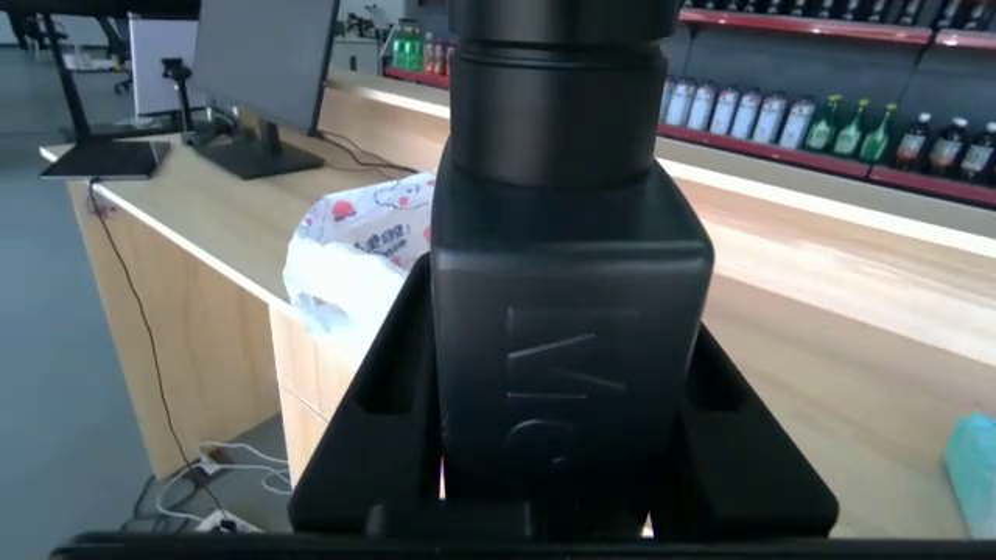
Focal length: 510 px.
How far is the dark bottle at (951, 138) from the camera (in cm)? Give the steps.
Real size ~ 19.9 cm
Edges: (937, 174), (960, 118)
Apparent size = sqrt((960 - 937)**2 + (174 - 118)**2) = 61 px
Distance from the camera = focal length * real size / apparent size = 510 * 19.9 / 61 = 166.4 cm
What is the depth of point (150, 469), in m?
1.424
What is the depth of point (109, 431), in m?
1.511
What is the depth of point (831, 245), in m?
0.661
